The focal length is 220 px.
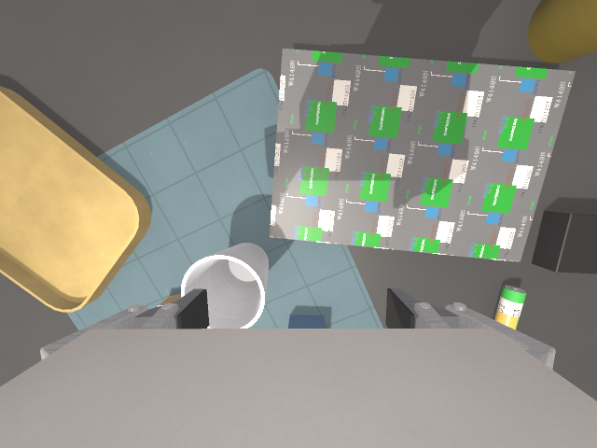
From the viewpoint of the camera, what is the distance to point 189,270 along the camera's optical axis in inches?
6.80

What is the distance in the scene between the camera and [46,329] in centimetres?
27.8

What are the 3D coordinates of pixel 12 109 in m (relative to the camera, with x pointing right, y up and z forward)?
(-0.299, 0.120, 0.228)

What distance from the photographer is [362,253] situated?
243 millimetres

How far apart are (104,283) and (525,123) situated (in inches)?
17.76

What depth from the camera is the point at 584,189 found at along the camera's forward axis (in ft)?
0.72

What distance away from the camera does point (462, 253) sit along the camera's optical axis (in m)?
0.21

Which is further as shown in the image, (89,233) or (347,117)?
(89,233)

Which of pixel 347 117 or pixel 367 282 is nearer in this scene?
pixel 347 117

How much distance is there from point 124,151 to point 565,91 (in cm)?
41.4

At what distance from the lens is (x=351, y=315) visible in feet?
0.84

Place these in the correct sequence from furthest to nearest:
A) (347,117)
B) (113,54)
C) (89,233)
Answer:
(89,233), (113,54), (347,117)

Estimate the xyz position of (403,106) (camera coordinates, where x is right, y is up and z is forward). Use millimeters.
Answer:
(91, 102, 189)

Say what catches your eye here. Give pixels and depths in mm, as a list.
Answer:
- cup (231, 285): 235 mm
- book (412, 152): 195 mm
- battery (510, 306): 230 mm
- box (567, 242): 207 mm
- tray (61, 211): 245 mm

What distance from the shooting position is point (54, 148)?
233mm

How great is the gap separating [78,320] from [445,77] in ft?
1.57

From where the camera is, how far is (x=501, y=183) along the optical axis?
0.20 metres

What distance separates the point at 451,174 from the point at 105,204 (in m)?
0.36
